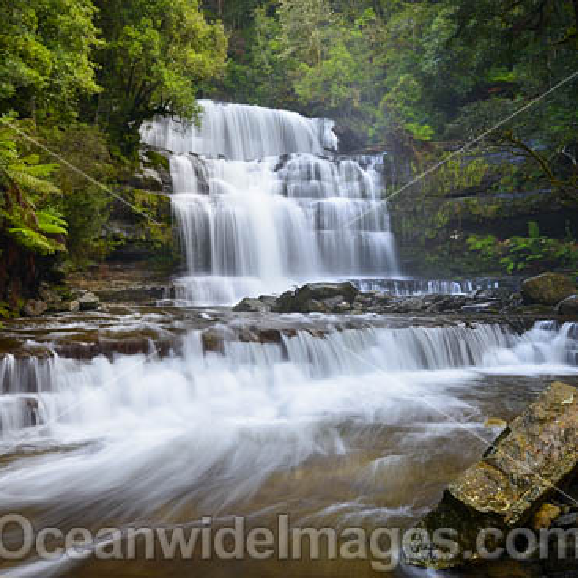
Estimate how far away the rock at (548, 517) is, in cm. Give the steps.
Endpoints: (557, 505), (534, 528)
Physical span: about 16.8 cm
Span in the image = sqrt((557 - 534)^2 + (528 - 505)^2) = 33 px
Focal length: about 450 px
Distance = focal length * physical span / span in the image = 450 * 16.8 / 33 = 229.1 cm
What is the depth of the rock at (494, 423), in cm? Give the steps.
Endpoints: (483, 422), (507, 423)
Physical span: about 23.9 cm
Span in the image = sqrt((507 - 483)^2 + (423 - 422)^2) = 24 px
Distance = focal length * physical span / span in the image = 450 * 23.9 / 24 = 448.1 cm
